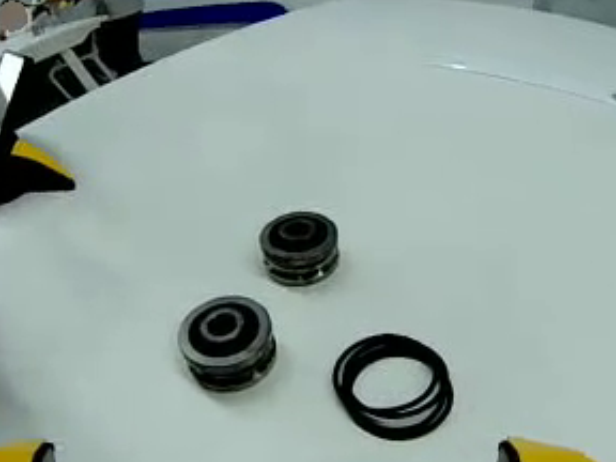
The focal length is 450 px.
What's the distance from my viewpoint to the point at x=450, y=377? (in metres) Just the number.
0.179
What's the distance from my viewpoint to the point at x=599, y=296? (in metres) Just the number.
0.202
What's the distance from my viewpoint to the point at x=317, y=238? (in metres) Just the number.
0.235
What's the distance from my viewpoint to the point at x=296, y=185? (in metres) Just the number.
0.318
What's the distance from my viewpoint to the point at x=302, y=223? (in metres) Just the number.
0.244
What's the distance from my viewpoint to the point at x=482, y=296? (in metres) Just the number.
0.214
